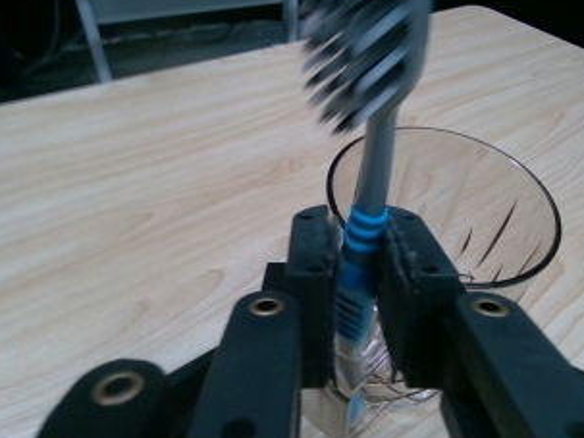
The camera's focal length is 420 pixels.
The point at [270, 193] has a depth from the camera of twenty-eight centimetres.
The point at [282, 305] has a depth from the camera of seven centimetres.
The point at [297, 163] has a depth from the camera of thirty-one centimetres.
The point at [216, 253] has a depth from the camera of twenty-five centimetres.
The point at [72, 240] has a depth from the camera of twenty-five centimetres.
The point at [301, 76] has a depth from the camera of forty centimetres.
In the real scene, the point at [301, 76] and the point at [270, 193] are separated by seventeen centimetres, point to point.
